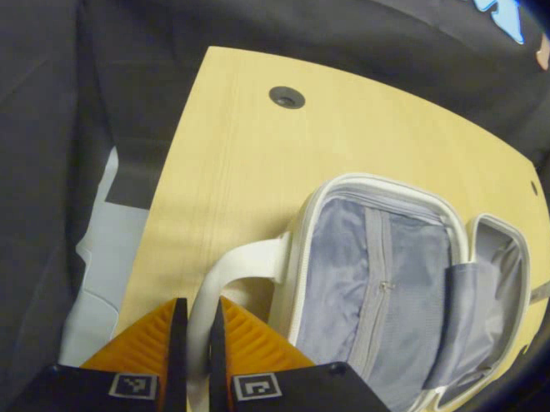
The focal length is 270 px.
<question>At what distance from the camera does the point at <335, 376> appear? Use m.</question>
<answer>It's roughly 0.070 metres from the lens.</answer>
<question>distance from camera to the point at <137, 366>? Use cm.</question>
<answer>The camera is 6.9 centimetres from the point at <137, 366>.</answer>
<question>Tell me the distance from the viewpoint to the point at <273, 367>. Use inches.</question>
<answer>Maybe 3.3 inches.</answer>
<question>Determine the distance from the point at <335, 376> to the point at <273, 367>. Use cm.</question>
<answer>Roughly 2.5 centimetres in a straight line.</answer>
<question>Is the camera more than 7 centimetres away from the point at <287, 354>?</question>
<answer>yes</answer>
